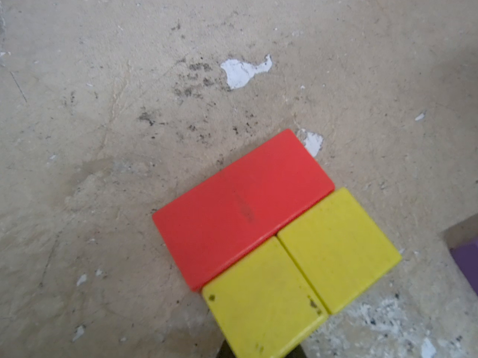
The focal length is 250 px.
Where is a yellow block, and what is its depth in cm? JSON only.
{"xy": [340, 249], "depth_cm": 8.3}
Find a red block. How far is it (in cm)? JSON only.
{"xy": [228, 214], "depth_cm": 8.7}
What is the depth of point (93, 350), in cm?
10.0
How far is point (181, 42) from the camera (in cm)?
15.4
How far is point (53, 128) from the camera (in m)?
0.133
